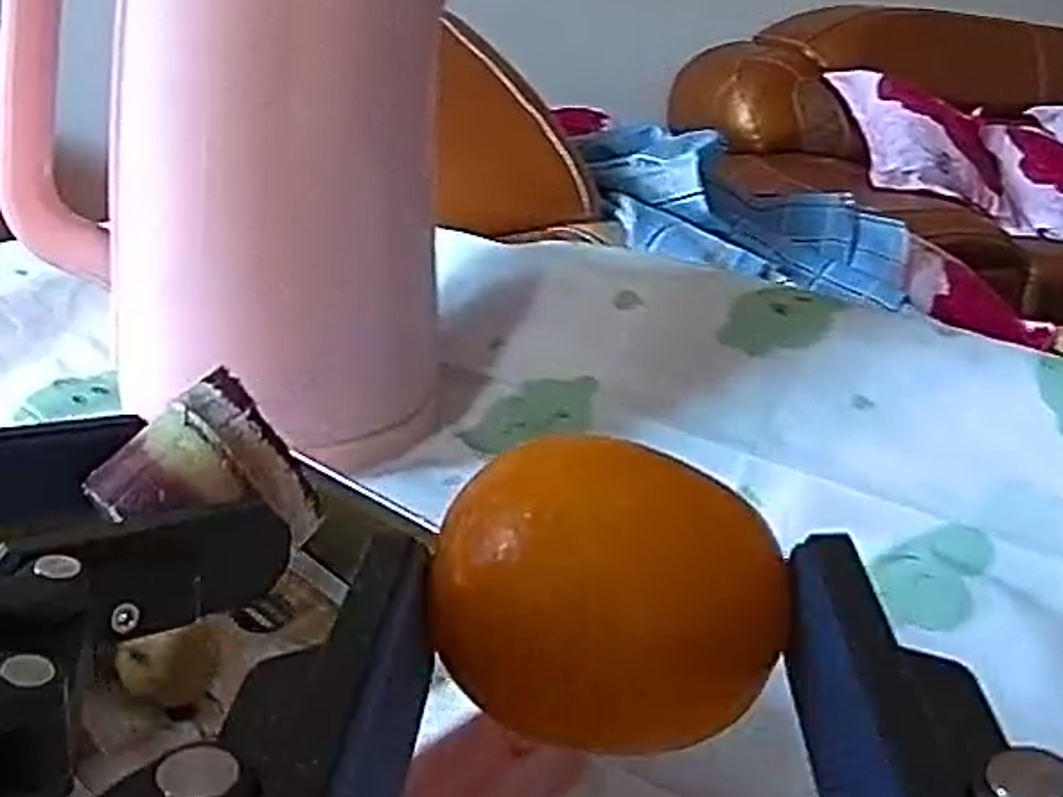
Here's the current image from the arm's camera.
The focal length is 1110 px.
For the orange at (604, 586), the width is 4 cm.
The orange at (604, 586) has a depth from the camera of 11 cm.
